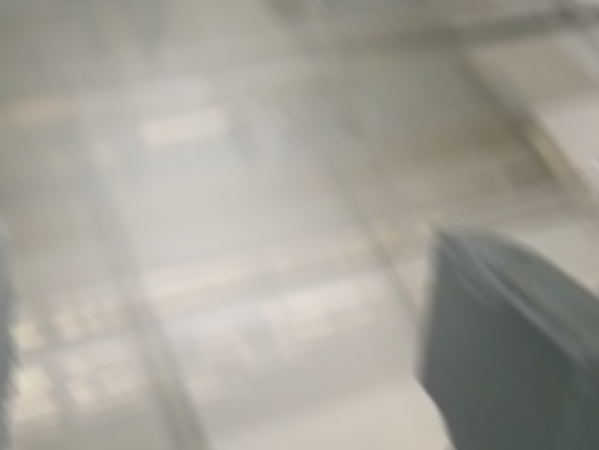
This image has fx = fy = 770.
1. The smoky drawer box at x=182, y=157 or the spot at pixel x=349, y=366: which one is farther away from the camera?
the spot at pixel x=349, y=366
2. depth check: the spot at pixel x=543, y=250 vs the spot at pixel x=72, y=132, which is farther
the spot at pixel x=543, y=250
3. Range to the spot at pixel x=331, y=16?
about 0.137 m
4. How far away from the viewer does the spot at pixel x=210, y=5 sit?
about 0.133 m
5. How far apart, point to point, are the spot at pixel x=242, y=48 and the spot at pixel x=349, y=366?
about 0.085 m
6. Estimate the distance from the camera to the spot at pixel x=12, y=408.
about 0.162 m
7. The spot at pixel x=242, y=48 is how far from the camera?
about 0.144 m
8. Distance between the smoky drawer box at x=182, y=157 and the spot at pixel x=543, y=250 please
about 0.119 m
